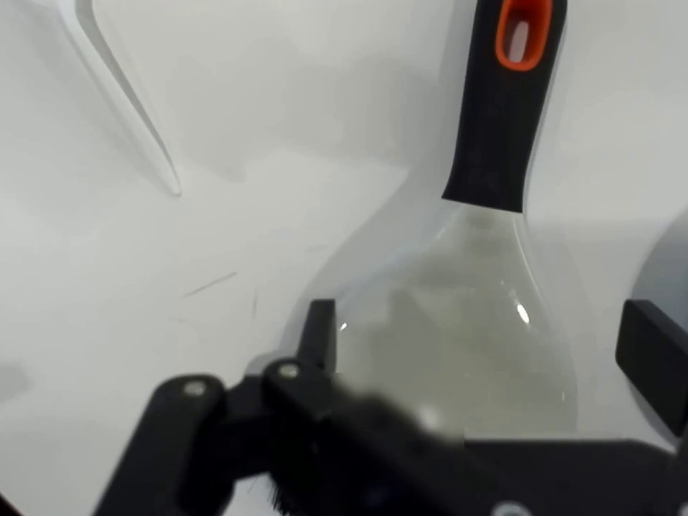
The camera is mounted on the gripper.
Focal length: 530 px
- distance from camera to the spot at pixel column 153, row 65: 249 mm
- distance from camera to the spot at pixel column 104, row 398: 301 mm
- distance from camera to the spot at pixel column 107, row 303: 282 mm
